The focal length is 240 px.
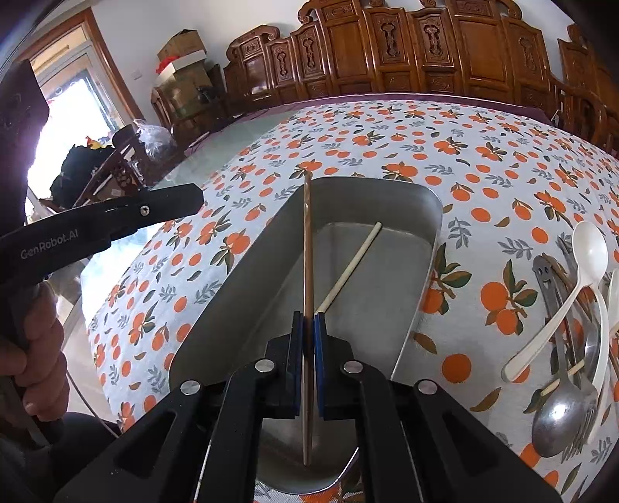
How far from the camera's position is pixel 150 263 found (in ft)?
1.069

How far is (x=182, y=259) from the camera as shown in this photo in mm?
297

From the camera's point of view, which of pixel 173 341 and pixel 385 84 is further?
pixel 385 84

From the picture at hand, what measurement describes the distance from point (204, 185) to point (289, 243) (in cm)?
34.2

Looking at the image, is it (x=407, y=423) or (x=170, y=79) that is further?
(x=170, y=79)

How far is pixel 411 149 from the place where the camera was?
0.297 meters

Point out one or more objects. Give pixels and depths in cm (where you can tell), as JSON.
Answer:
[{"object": "metal spoon", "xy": [557, 417]}, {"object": "pale chopstick", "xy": [350, 266], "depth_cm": 19.7}, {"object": "brown chopstick", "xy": [307, 247]}, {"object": "grey metal tray", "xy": [425, 247], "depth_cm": 18.5}]

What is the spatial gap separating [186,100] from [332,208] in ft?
6.208

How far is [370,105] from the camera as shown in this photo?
1.615 feet

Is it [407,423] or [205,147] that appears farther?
[205,147]

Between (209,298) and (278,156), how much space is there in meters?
0.296

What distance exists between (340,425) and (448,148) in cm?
35.9

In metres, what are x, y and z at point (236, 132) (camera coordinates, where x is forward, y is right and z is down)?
(0.683, -0.236, -0.424)

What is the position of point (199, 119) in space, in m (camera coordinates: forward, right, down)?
(1.397, -0.805, -1.041)

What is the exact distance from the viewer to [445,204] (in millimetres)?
212

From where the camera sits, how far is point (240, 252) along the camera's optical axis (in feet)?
0.860

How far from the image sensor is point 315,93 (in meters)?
1.170

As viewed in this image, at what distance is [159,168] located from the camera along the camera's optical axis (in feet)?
4.387
